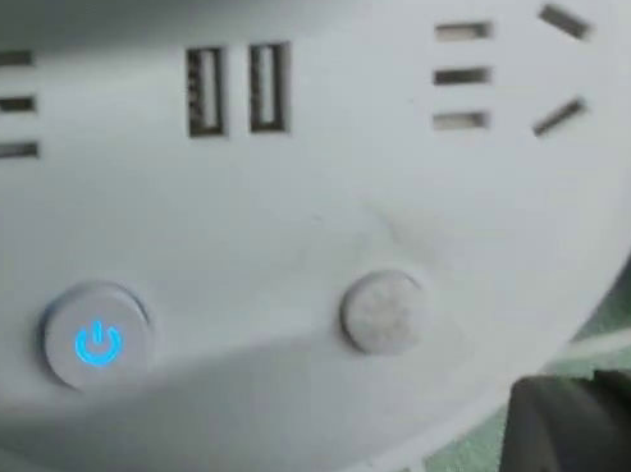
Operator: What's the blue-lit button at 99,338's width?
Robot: about 1.5cm
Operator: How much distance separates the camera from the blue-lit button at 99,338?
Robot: about 16.3cm
